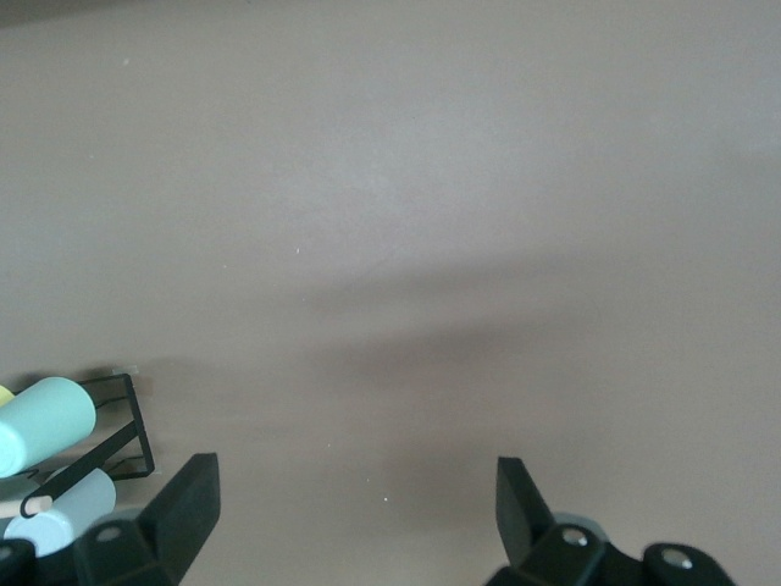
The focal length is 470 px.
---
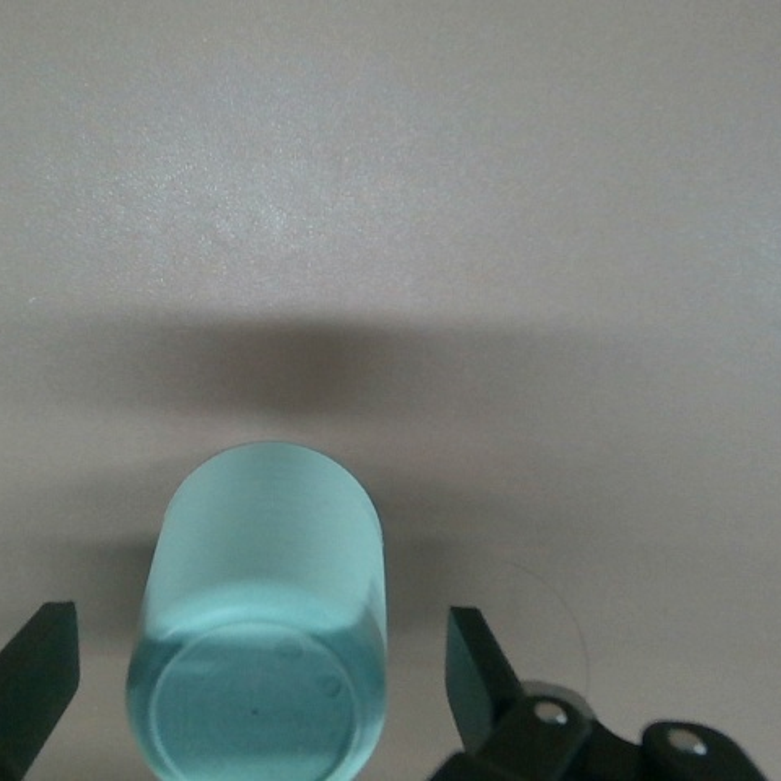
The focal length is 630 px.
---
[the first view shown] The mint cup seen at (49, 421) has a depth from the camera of 17.6 inches.
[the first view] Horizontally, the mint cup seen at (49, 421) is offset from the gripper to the left.
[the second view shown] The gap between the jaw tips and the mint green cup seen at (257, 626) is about 1.6 inches.
